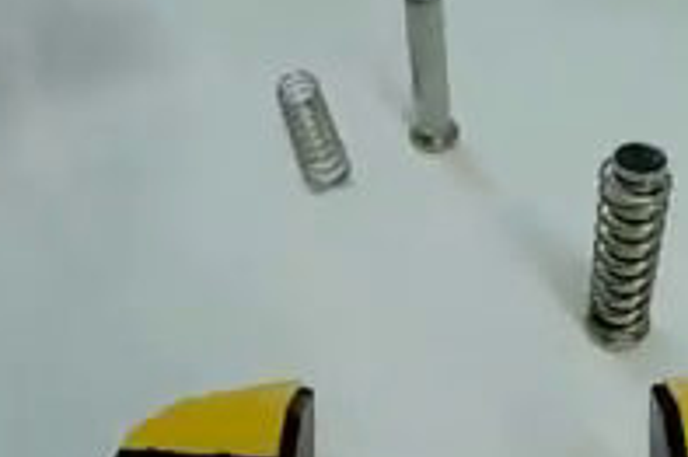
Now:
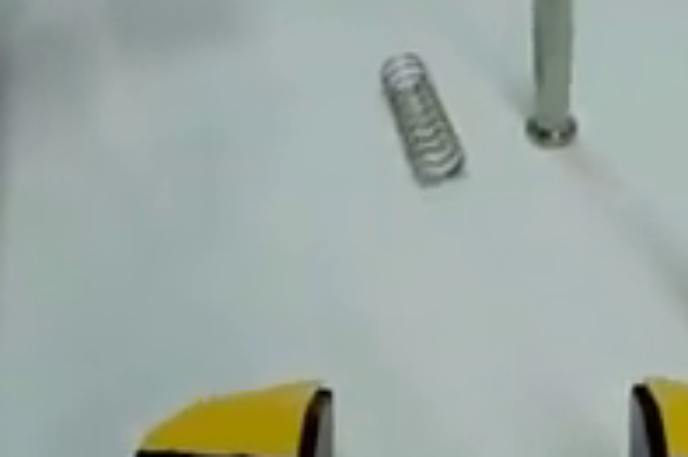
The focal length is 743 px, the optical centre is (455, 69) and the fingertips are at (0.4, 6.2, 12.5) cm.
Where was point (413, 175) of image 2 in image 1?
[305, 184]
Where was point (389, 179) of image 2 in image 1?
[285, 190]
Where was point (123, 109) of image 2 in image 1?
[44, 136]
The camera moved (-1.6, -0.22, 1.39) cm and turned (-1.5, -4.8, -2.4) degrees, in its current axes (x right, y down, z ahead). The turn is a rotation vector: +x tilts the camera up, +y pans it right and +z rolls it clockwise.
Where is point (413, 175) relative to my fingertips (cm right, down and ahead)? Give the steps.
In image 1: (305, 184)
Lens distortion: too large to triangulate
Depth ≈ 22.1 cm
Right of the camera = (x − centre x) × depth ÷ focal length = (413 − 455) × 22.1 ÷ 743 = -1.2 cm
Down from the camera = (y − centre y) × depth ÷ focal length = (175 − 69) × 22.1 ÷ 743 = 3.2 cm
Offset = (right, down, depth) − fingertips = (-1.2, 3.2, 22.1) − (0.4, 6.2, 12.5) = (-1.6, -3.0, 9.6) cm
If I closed now, would that point be between the fingertips? no
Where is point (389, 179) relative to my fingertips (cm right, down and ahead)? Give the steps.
In image 1: (285, 190)
Lens distortion: too large to triangulate
Depth ≈ 22.0 cm
Right of the camera = (x − centre x) × depth ÷ focal length = (389 − 455) × 22.0 ÷ 743 = -2.0 cm
Down from the camera = (y − centre y) × depth ÷ focal length = (179 − 69) × 22.0 ÷ 743 = 3.3 cm
Offset = (right, down, depth) − fingertips = (-2.0, 3.3, 22.0) − (0.4, 6.2, 12.5) = (-2.4, -2.9, 9.5) cm
If I closed now, would that point be between the fingertips? no
